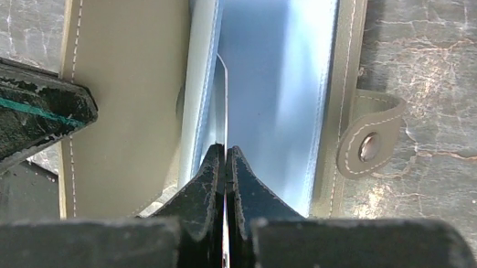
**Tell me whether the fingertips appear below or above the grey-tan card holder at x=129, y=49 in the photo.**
Below.

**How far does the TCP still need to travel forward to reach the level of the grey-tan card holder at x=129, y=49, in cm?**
Around 2.0 cm.

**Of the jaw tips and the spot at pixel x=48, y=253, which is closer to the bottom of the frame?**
The spot at pixel x=48, y=253.

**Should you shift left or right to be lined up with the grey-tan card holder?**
Left.

